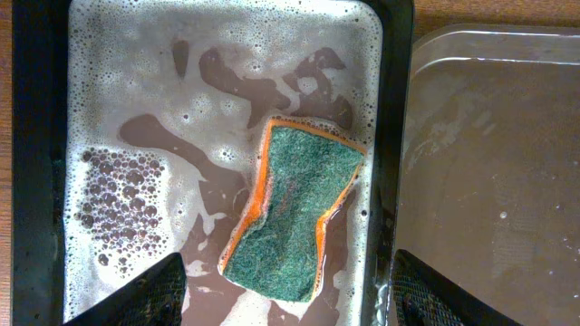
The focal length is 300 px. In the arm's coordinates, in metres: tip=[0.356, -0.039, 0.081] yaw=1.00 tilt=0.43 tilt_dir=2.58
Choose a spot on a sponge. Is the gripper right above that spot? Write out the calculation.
Sponge: pixel (290, 213)
Going straight down, the gripper lands at: (289, 224)
Gap right in the picture: about 0.000 m
Gap up in the picture: about 0.006 m
Picture right, in the arm's axes = (cos(yaw), sin(yaw)) = (cos(1.00), sin(1.00)) = (0.540, 0.841)
Picture up, in the arm's axes = (-sin(yaw), cos(yaw)) = (-0.841, 0.540)
Move = gap right * picture right + gap up * picture up = 0.000 * (0.540, 0.841) + 0.006 * (-0.841, 0.540) = (-0.005, 0.003) m
Goal = tip + move = (0.356, -0.039) + (-0.005, 0.003) = (0.351, -0.036) m
Distance to move = sqrt((-0.005)^2 + 0.003^2) = 0.006 m
Lined up (within 0.02 m)? 0.006 < 0.02, so yes
